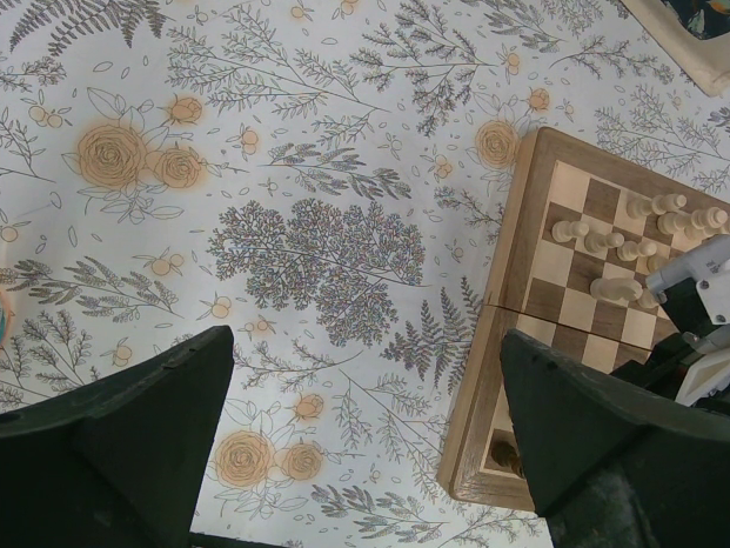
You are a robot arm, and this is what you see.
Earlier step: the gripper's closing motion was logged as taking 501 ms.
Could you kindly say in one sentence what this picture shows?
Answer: A gripper with dark fingers is over a chessboard with pale pieces on it, which rests on a white surface printed with flowers and leaves.
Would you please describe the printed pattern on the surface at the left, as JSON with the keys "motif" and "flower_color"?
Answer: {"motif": "flowers and leafy sprigs", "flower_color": "orange"}
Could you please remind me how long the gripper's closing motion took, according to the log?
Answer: 501 ms
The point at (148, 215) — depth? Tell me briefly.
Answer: Somewhere near 302 mm.
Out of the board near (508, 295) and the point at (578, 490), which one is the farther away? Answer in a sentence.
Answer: My answer is the board near (508, 295).
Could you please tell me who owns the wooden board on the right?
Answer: Can't tell from the photo.
